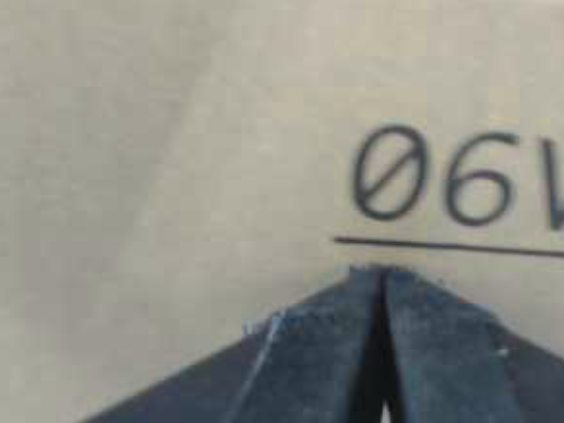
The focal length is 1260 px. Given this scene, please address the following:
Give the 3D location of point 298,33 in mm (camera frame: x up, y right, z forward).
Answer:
(19, 2, 137)

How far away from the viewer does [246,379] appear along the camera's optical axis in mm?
115

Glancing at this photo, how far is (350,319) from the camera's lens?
0.441 ft

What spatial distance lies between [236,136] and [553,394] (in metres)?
0.054

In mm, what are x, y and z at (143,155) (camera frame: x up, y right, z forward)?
(6, -16, 148)

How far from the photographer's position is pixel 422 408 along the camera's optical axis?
10.1 cm

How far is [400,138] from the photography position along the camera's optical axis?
145 millimetres

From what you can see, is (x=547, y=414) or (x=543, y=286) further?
(x=543, y=286)

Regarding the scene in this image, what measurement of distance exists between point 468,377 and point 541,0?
0.044m

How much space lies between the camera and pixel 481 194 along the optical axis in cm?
15.0

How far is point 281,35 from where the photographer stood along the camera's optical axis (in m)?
0.137

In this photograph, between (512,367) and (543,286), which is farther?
(543,286)

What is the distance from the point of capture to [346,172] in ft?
0.489

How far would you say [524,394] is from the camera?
110 millimetres

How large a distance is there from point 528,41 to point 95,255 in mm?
59

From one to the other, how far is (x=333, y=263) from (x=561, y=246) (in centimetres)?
2.9

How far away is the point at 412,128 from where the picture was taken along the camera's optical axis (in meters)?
0.145

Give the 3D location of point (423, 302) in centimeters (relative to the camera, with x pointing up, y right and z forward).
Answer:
(-1.0, 1.6, 14.2)

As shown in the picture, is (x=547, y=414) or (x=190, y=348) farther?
(x=190, y=348)

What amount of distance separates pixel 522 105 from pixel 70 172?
0.053 m
